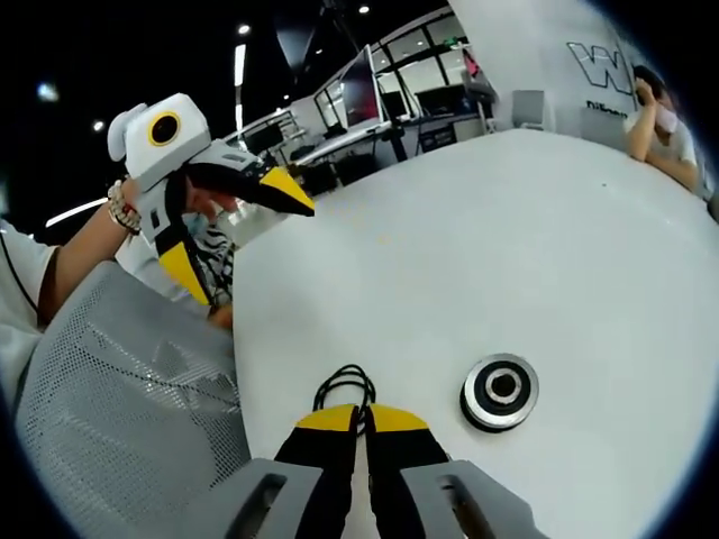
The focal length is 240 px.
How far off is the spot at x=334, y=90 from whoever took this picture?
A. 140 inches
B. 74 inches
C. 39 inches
A
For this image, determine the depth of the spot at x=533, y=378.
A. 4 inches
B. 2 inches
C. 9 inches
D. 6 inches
A
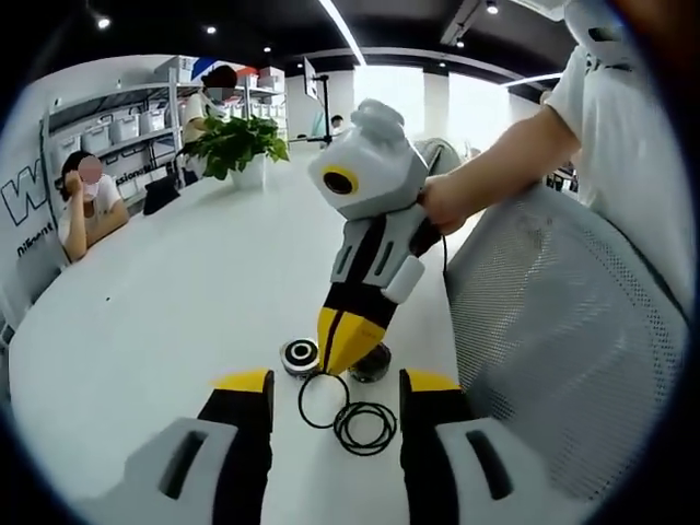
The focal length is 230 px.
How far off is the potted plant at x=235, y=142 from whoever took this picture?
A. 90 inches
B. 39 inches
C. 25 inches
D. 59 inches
C
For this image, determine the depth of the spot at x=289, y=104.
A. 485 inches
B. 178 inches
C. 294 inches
B
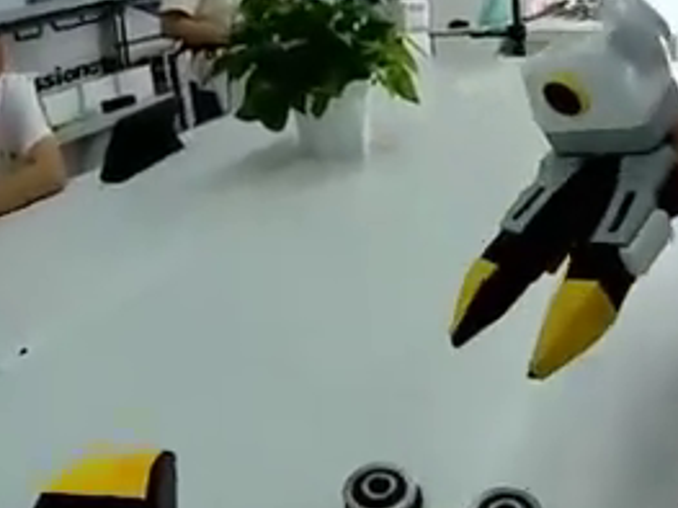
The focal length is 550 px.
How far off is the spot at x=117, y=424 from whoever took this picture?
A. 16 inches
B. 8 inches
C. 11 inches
A
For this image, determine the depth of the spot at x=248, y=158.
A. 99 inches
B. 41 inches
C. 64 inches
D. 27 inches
B
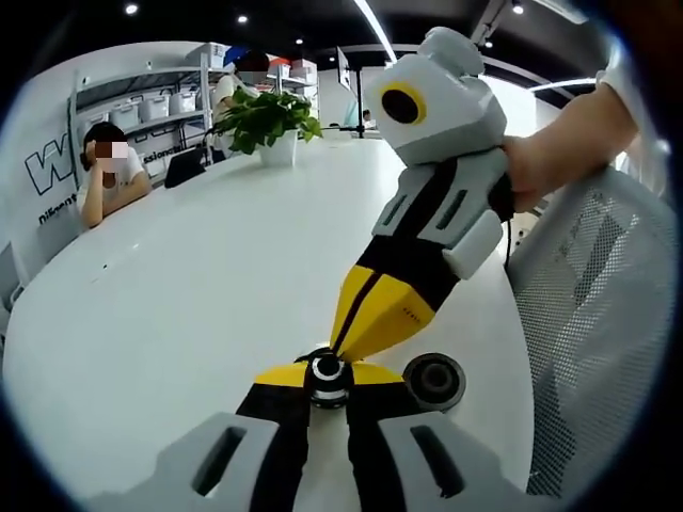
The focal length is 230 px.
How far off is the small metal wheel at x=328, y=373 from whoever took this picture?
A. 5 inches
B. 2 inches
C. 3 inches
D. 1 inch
A
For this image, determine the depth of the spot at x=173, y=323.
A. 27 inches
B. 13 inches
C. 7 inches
C
